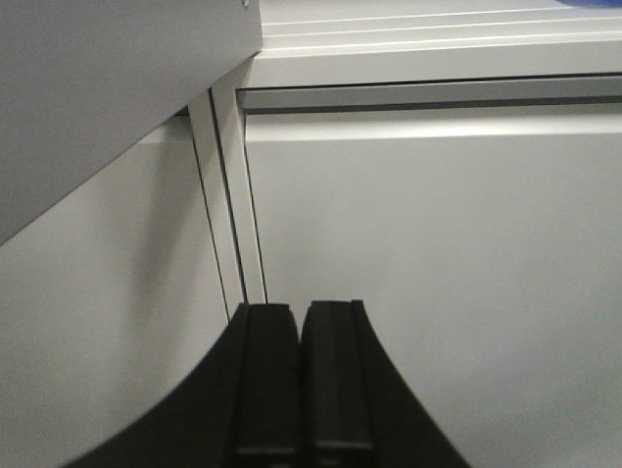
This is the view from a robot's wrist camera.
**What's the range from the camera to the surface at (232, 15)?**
31.7 centimetres.

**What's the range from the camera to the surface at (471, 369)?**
52.3 centimetres.

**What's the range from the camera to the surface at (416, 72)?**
36.0 centimetres.

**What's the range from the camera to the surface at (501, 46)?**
34.4 centimetres.

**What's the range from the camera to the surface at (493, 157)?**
39.2 centimetres.

